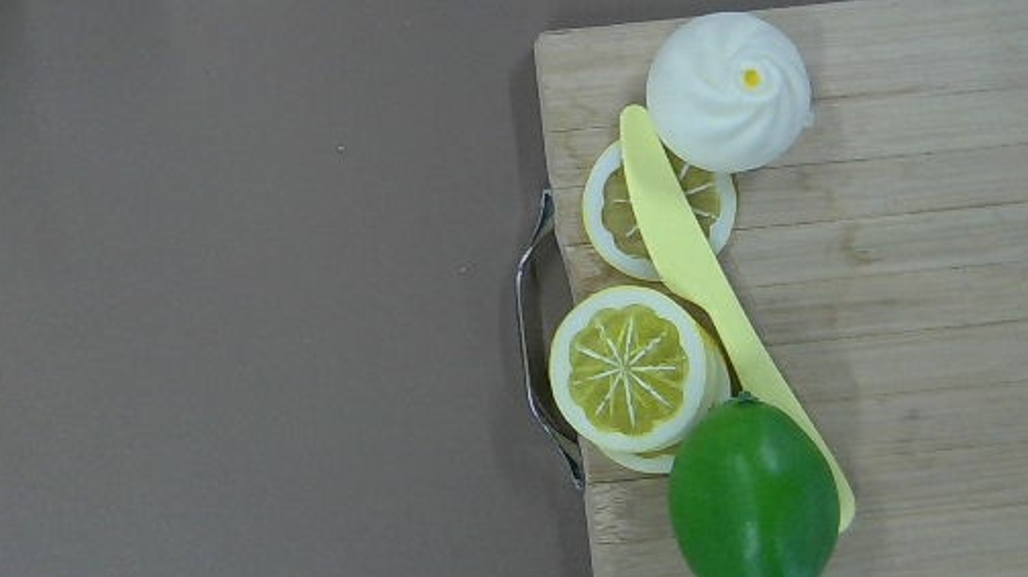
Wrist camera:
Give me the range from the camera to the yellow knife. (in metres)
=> 0.355 m
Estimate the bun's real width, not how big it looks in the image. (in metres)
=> 0.057 m
